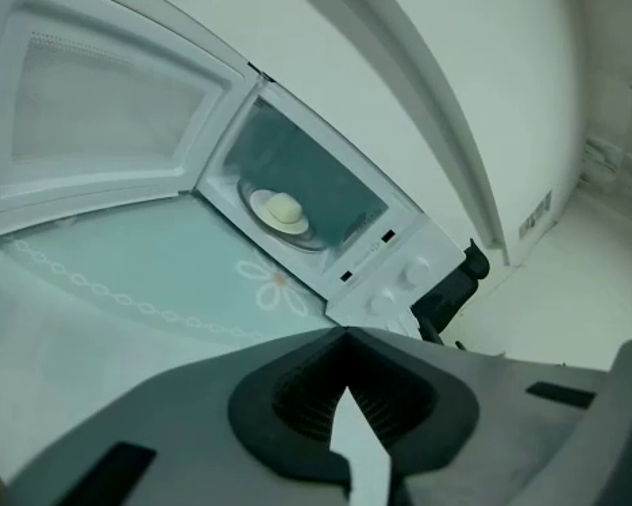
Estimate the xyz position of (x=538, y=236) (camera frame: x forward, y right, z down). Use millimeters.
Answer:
(1734, 2868, -125)

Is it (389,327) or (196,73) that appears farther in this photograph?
(389,327)

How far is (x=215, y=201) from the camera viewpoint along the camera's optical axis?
0.36 m

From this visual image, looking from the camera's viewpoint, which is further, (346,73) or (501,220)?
(501,220)

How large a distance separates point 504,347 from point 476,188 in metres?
2.12

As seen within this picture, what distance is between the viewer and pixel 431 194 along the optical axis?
1.06m

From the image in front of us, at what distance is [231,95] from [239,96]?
1.6 cm

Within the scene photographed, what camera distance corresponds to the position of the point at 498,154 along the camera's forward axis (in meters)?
0.79

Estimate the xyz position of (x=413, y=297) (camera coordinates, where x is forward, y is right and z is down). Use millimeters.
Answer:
(312, 160, 77)

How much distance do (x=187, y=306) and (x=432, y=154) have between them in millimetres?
1163

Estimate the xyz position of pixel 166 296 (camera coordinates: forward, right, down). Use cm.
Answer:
(22.4, -17.9, 5.4)

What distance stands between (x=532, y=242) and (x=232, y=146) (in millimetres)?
3258

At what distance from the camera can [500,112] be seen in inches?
24.25

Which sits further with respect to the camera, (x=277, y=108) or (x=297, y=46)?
(x=297, y=46)

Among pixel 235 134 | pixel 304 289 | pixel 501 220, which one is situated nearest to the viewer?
pixel 235 134

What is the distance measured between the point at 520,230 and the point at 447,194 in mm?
1285

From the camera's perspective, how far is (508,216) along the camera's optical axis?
120.8cm

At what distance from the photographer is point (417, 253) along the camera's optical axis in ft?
0.92

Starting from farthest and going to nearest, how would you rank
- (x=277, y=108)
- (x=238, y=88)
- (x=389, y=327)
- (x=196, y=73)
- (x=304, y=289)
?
(x=389, y=327) → (x=304, y=289) → (x=277, y=108) → (x=238, y=88) → (x=196, y=73)

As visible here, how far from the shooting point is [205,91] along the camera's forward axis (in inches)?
8.17

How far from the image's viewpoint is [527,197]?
3.683 feet

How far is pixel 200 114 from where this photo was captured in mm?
235

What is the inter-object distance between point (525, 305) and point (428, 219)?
2.89m
